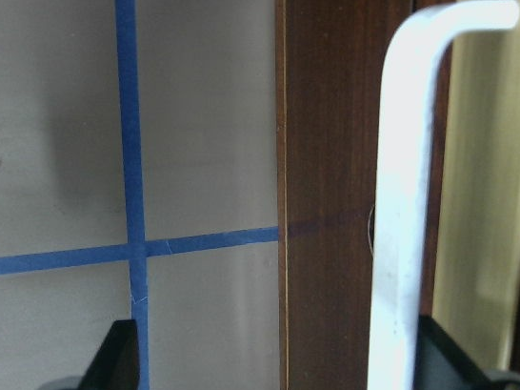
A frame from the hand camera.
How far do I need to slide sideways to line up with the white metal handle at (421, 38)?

For the white metal handle at (421, 38): 1.3 inches to the right.

